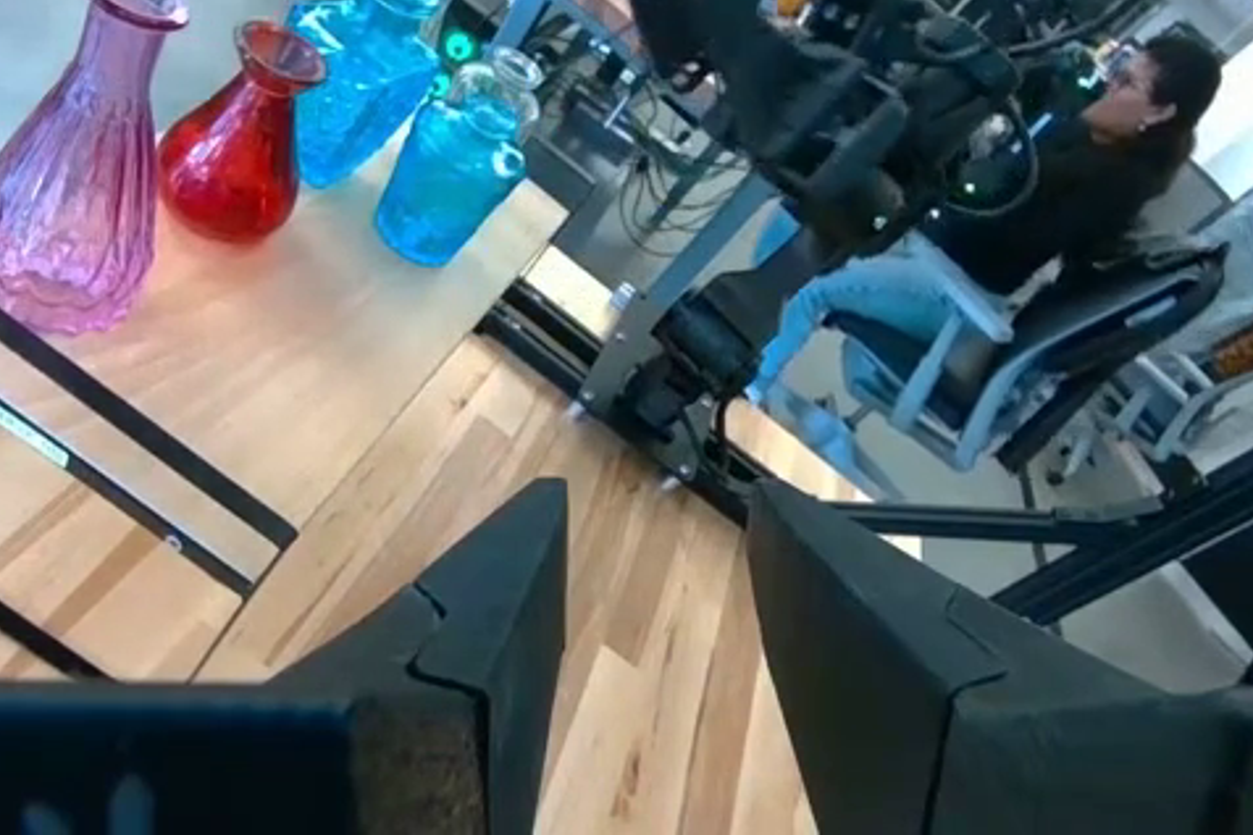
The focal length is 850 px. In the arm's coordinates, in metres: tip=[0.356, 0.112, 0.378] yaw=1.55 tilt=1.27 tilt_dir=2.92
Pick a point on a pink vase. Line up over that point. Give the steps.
Pink vase: at (59, 214)
Going straight down, the gripper lands: below the picture
Offset right in the picture ≈ -0.139 m
Offset up in the picture ≈ 0.210 m
Picture right, in the arm's axes = (cos(yaw), sin(yaw)) = (cos(1.55), sin(1.55)) = (0.021, 1.000)
Picture up, in the arm's axes = (-sin(yaw), cos(yaw)) = (-1.000, 0.021)
Move = offset right · picture right + offset up · picture up = -0.139 · (0.021, 1.000) + 0.210 · (-1.000, 0.021) = (-0.213, -0.135) m
New position = tip + move = (0.356, 0.112) + (-0.213, -0.135) = (0.143, -0.023) m
Distance to move = √((-0.213)² + (-0.135)²) = 0.252 m
Lined up before moving (within 0.02 m)? 0.252 ≥ 0.02, so no
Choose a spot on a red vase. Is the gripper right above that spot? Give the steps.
Red vase: at (229, 148)
Going straight down, the gripper lands: below the picture
Offset right in the picture ≈ -0.105 m
Offset up in the picture ≈ 0.308 m
Picture right, in the arm's axes = (cos(yaw), sin(yaw)) = (cos(1.55), sin(1.55)) = (0.021, 1.000)
Picture up, in the arm's axes = (-sin(yaw), cos(yaw)) = (-1.000, 0.021)
Move = offset right · picture right + offset up · picture up = -0.105 · (0.021, 1.000) + 0.308 · (-1.000, 0.021) = (-0.310, -0.099) m
New position = tip + move = (0.356, 0.112) + (-0.310, -0.099) = (0.046, 0.013) m
Distance to move = √((-0.310)² + (-0.099)²) = 0.325 m
Lined up (within 0.02 m)? 0.325 ≥ 0.02, so no
